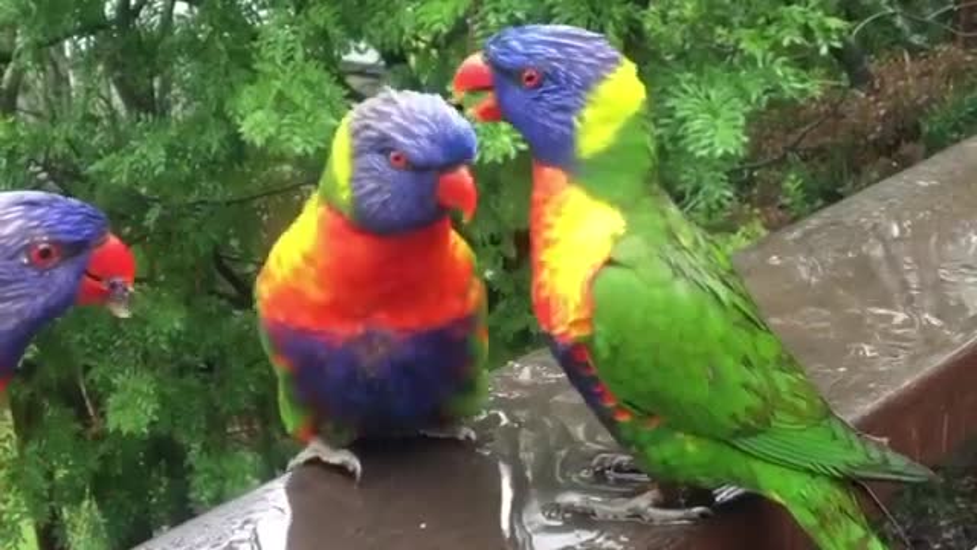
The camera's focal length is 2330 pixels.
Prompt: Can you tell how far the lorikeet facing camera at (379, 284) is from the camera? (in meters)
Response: 0.901 meters

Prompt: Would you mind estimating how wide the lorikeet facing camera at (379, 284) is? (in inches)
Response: 3.4 inches

